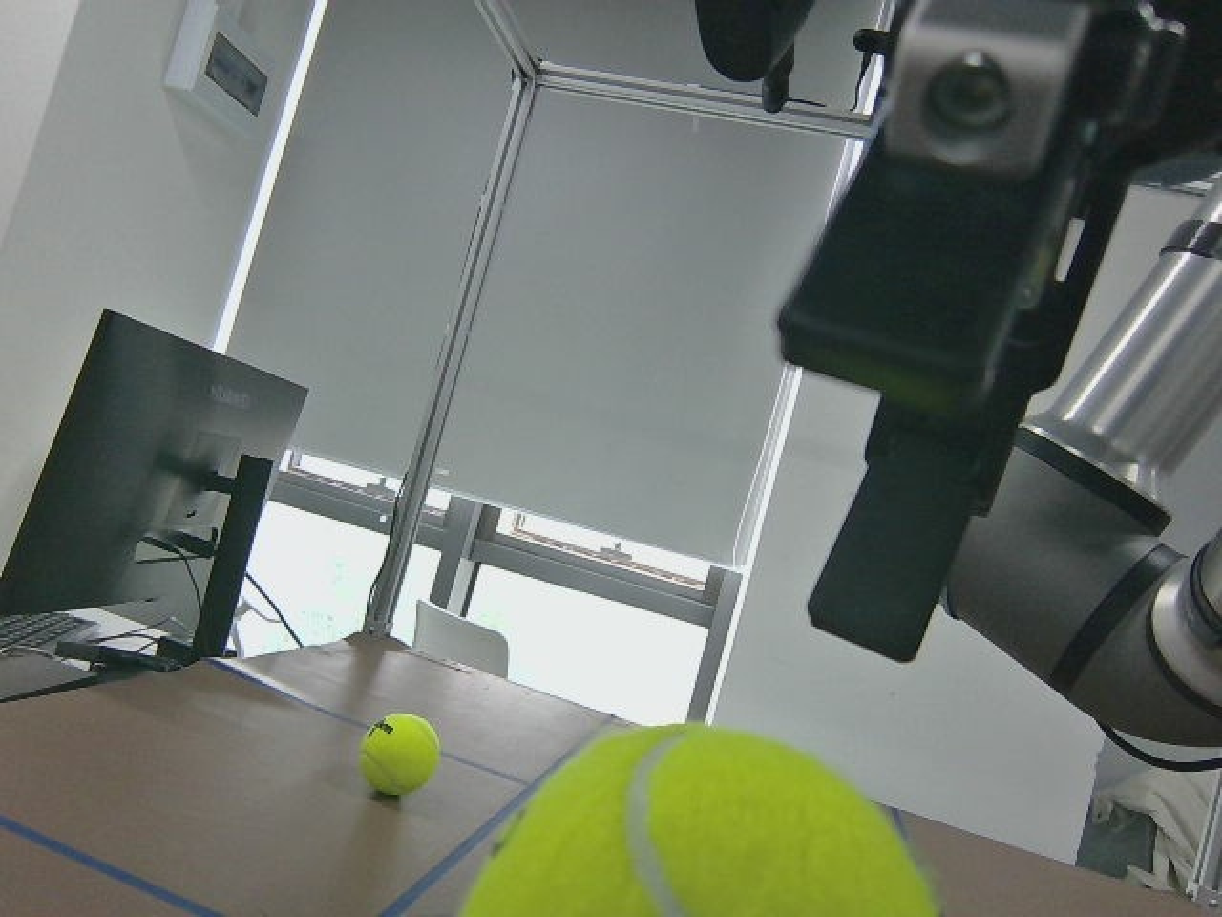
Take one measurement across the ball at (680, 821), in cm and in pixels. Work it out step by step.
Actual size ≈ 6.4 cm
Endpoints: (512, 821), (894, 821)
Apparent size = 894 - 512 = 382 px
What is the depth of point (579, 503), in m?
2.57
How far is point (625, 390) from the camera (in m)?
2.56
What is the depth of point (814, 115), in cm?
132.5
